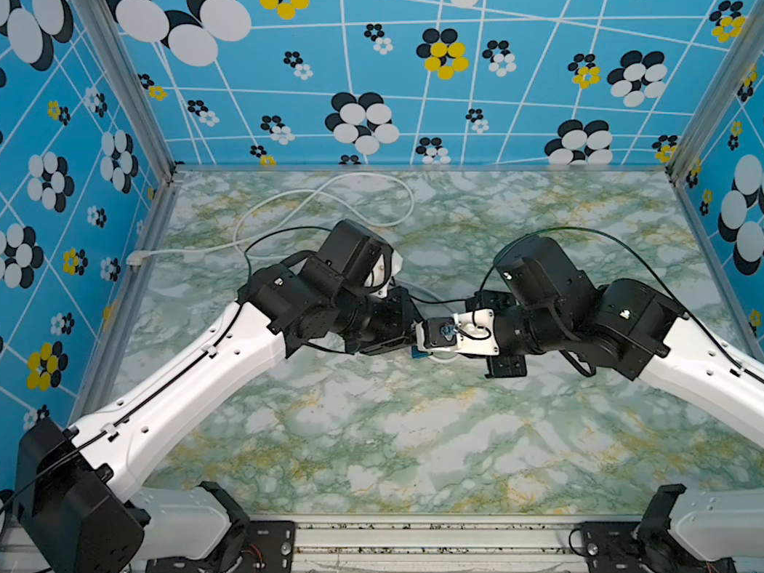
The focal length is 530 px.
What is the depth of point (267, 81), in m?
1.097
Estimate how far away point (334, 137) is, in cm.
121.6
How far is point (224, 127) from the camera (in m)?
1.182
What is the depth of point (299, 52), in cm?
105.4
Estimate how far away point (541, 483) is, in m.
0.813
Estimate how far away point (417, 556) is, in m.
0.762
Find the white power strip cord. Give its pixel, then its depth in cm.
(134, 259), 108.5 cm
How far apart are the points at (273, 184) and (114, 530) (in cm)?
85.1
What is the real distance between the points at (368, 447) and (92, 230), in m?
0.639
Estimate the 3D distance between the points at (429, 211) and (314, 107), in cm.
33.3
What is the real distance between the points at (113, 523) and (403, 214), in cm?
80.7
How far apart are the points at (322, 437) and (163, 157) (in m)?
0.730
